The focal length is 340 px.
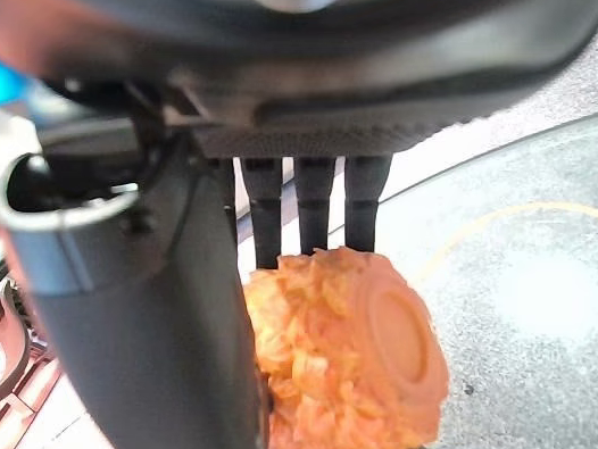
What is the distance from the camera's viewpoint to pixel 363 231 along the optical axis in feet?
0.455

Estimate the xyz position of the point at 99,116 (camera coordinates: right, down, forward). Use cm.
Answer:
(-2.8, -1.5, 4.9)

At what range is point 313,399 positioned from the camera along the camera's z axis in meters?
0.097

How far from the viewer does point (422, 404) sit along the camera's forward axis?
108mm

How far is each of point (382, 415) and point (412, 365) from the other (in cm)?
2.1

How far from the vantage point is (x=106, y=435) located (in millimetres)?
60

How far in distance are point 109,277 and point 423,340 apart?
0.108 metres

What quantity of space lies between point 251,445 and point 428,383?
6.3 cm

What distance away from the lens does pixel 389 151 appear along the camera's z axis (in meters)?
0.075

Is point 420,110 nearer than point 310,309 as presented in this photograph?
Yes

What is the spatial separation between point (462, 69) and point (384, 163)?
0.063 metres

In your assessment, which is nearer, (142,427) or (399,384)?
(142,427)

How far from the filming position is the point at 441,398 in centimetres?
11.5

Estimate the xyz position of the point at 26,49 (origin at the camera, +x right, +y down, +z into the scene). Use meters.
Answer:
(-0.037, -0.024, 0.046)

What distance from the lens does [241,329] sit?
0.072m

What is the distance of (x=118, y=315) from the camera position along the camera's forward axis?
0.156 ft

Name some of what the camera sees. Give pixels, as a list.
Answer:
- pineapple (355, 367)
